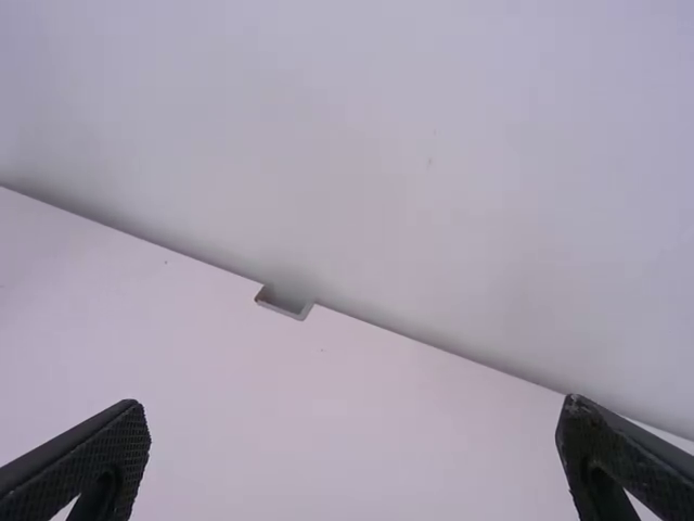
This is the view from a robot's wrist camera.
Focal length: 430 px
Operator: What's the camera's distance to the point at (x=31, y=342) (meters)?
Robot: It's about 0.416 m away.
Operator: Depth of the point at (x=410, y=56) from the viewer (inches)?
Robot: Somewhere near 12.8 in.
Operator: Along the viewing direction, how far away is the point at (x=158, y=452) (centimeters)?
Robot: Somewhere near 35.7 cm.
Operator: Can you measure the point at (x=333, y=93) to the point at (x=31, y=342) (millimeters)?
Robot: Estimated: 377 mm.
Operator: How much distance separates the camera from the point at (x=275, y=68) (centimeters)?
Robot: Its depth is about 36.8 cm.
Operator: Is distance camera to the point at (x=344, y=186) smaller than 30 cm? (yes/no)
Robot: no
